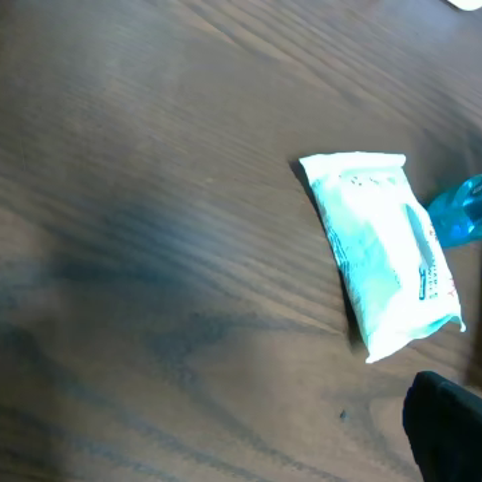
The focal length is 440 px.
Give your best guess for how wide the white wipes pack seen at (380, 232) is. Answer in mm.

56 mm.

